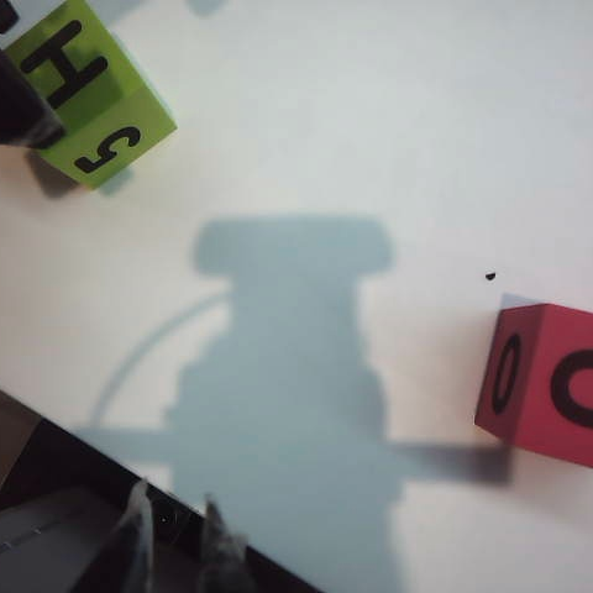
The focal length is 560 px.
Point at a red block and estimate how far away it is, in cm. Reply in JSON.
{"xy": [546, 398], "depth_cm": 18.8}
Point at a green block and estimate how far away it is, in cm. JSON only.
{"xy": [68, 56], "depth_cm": 22.7}
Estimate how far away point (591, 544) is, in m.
0.23
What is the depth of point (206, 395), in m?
0.26
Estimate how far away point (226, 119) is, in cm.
26.5
